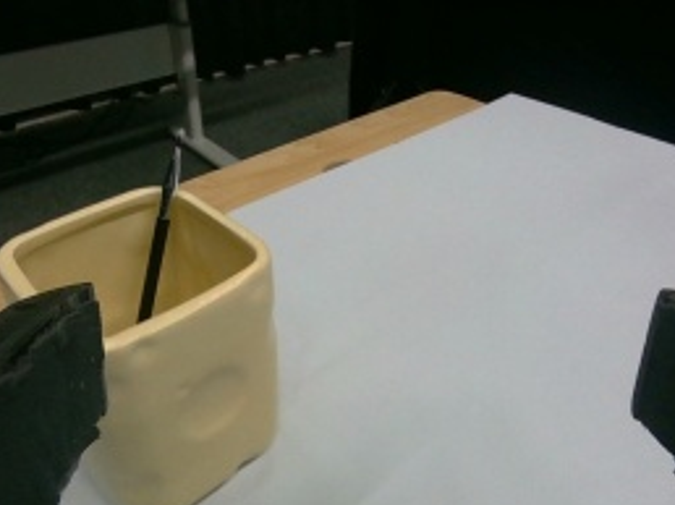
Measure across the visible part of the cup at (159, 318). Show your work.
Real span ≈ 12.9 cm
Opposite edges: (105, 201), (232, 473)
Span in pixels = √((232 − 105)² + (473 − 201)²) = 300 px
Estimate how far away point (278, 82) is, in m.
2.397
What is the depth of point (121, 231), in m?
0.245
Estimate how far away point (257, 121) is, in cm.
208.2
